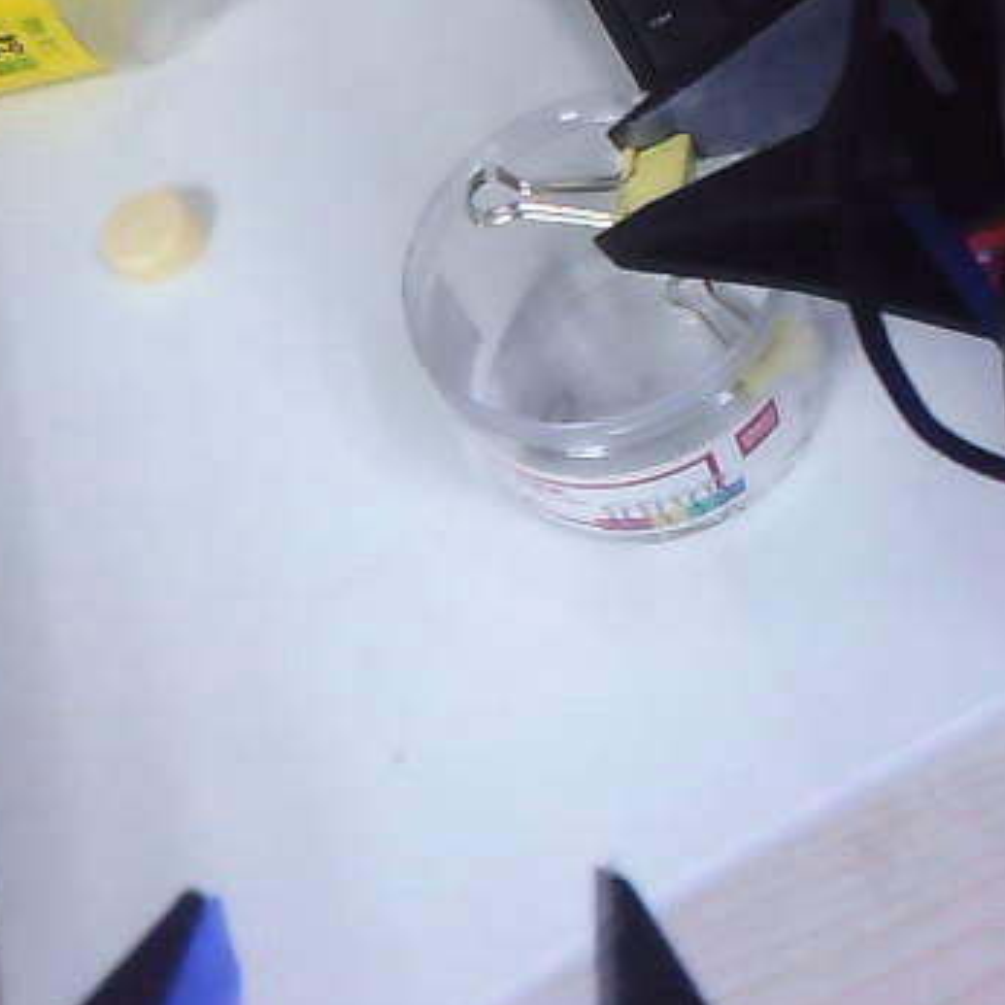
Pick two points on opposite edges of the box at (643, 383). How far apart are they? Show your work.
Physical span ≈ 11.6 cm
Endpoints: (449, 177), (755, 501)
Apparent span = √((755 − 449)² + (501 − 177)²) = 446 px
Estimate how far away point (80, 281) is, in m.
0.465
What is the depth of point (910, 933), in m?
0.345
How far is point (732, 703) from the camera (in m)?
0.328
